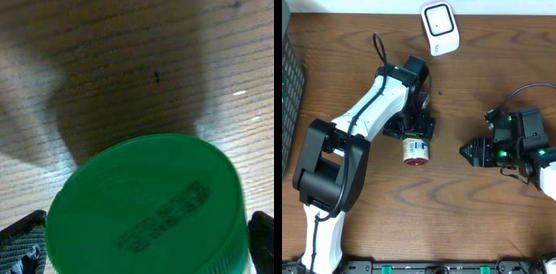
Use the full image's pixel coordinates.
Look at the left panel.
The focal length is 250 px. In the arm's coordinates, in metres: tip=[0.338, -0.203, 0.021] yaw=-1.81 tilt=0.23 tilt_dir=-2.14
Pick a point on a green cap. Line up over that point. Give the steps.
Green cap: at (145, 198)
Going straight down, the gripper lands at: (131, 174)
Offset right in the image: about 0.000 m
Offset up in the image: about 0.018 m (as if seen from straight overhead; perspective puts the point's pixel below the landing spot)
Image right, in the arm's axes = (cos(yaw), sin(yaw)) = (cos(-1.81), sin(-1.81)) = (-0.237, -0.972)
Image up, in the arm's axes = (-sin(yaw), cos(yaw)) = (0.972, -0.237)
Move = offset right * image right + offset up * image up = 0.000 * (-0.237, -0.972) + 0.018 * (0.972, -0.237) = (0.017, -0.004) m
New position = tip + move = (0.338, -0.203) + (0.017, -0.004) = (0.355, -0.207) m
Length of the move = sqrt(0.017^2 + (-0.004)^2) = 0.017 m
Already lined up (within 0.02 m)? 0.017 < 0.02, so yes
